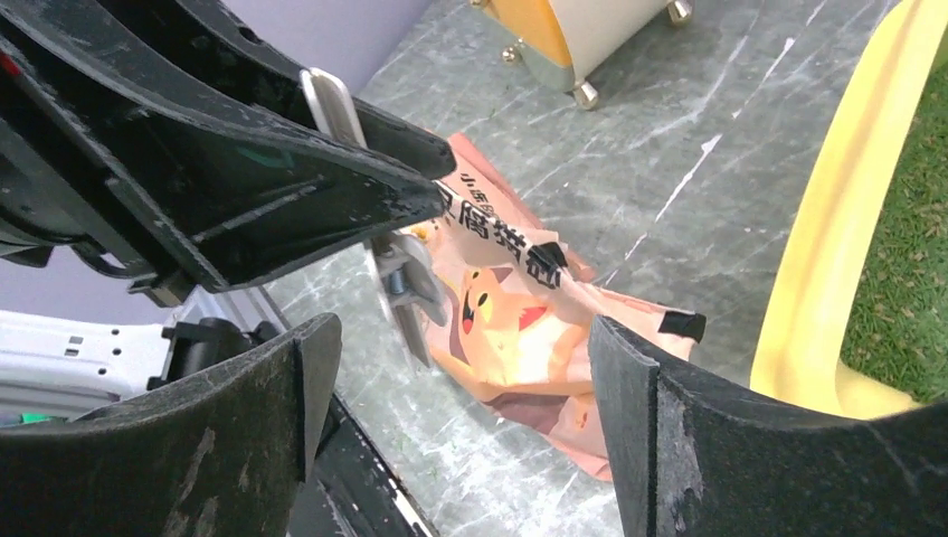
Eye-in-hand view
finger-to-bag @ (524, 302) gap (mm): 181
